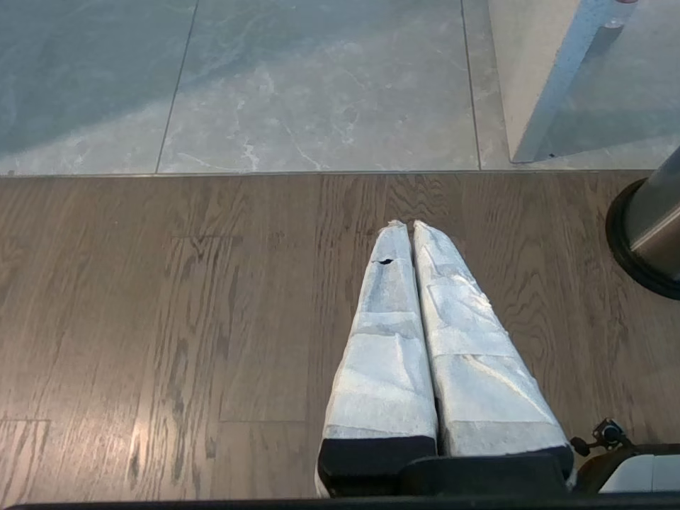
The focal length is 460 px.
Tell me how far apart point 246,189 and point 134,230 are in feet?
0.69

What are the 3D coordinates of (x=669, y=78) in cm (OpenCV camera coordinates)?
(67.4, -36.1, 89.9)

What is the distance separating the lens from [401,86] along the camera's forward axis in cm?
94.3

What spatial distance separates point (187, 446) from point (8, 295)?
415mm

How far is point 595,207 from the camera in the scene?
792 millimetres

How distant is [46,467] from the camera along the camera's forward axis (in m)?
0.69

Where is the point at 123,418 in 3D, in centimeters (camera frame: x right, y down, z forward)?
(-32.7, 24.8, 71.1)

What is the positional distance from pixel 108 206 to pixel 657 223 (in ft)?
3.03

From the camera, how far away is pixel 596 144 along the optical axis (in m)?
0.85

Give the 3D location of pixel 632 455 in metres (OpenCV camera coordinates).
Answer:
(0.279, 0.191, 0.417)

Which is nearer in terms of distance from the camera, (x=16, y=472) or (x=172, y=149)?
(x=16, y=472)

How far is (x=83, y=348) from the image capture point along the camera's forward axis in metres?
0.76

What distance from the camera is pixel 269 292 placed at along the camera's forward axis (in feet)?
2.54

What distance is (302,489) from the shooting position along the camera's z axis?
0.64m

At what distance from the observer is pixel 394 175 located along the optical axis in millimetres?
853

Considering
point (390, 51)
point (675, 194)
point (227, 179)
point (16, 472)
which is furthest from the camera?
point (390, 51)

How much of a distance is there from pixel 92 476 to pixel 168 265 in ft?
1.10

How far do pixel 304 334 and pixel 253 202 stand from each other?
26.8cm

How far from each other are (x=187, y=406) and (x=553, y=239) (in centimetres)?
65.6

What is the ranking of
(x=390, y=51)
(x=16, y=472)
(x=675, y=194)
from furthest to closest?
1. (x=390, y=51)
2. (x=16, y=472)
3. (x=675, y=194)

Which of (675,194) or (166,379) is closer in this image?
(675,194)

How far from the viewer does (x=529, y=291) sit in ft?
2.42

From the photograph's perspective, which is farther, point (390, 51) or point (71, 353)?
point (390, 51)
